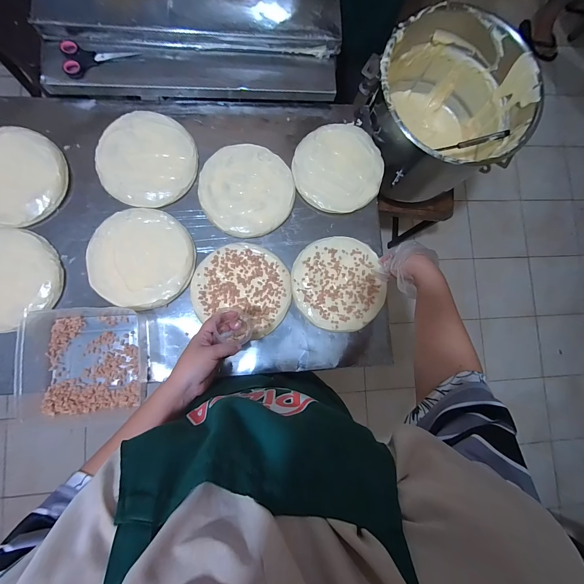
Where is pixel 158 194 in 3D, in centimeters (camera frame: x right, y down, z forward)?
(-28.0, -20.4, 59.7)

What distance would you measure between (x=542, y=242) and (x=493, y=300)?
1.678ft

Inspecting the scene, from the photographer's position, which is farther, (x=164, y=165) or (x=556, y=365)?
(x=556, y=365)

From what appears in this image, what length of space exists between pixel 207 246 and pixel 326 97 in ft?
1.384

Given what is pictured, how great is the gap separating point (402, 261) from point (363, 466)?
341 millimetres

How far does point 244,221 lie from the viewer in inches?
23.82

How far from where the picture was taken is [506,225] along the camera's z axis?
1.403 metres

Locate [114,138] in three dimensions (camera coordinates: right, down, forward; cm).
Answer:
(-36.5, -31.5, 58.4)

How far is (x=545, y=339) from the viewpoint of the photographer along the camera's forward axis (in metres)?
1.384

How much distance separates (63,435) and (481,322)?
196.4cm

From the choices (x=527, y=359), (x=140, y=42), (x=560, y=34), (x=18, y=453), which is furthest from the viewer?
(x=560, y=34)

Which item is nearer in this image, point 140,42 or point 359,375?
point 140,42

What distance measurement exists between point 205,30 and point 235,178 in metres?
0.290

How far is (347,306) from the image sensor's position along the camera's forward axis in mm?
595

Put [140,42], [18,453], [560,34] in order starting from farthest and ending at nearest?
[560,34]
[18,453]
[140,42]

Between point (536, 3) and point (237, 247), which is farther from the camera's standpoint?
point (536, 3)

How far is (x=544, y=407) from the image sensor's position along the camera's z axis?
1396mm

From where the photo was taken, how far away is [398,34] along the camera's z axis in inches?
23.26

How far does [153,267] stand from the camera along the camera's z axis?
57.2cm

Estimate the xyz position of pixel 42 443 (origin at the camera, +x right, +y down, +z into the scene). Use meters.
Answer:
(-1.034, 0.630, 1.178)

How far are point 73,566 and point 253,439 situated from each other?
136 mm

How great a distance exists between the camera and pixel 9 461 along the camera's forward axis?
113.6cm

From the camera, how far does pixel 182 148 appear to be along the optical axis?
0.606 m
